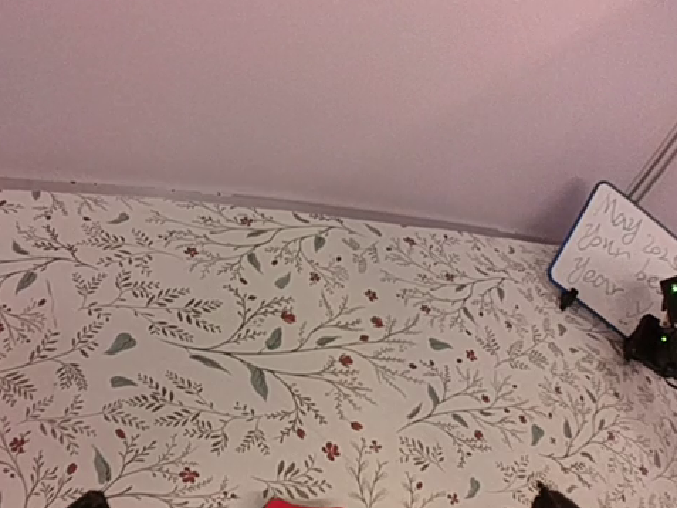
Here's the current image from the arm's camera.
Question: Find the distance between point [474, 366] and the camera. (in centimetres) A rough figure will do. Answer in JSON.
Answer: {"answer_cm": 55}

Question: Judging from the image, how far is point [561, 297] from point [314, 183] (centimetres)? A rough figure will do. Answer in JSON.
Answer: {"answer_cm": 43}

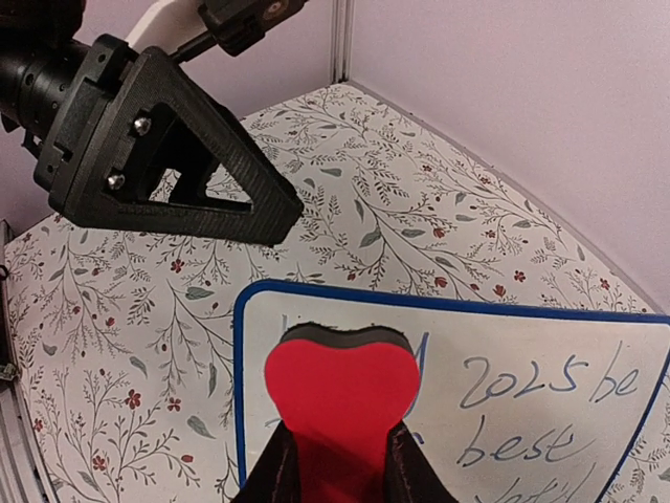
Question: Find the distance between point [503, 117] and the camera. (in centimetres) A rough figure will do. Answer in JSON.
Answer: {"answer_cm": 49}

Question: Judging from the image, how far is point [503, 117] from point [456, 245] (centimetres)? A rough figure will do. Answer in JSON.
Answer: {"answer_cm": 23}

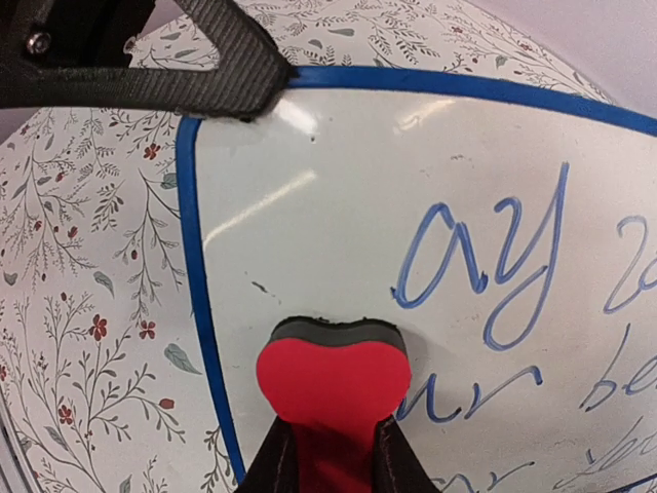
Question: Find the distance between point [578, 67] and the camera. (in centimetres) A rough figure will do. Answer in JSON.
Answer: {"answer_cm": 35}

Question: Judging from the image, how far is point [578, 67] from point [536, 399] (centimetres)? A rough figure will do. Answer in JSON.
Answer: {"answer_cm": 46}

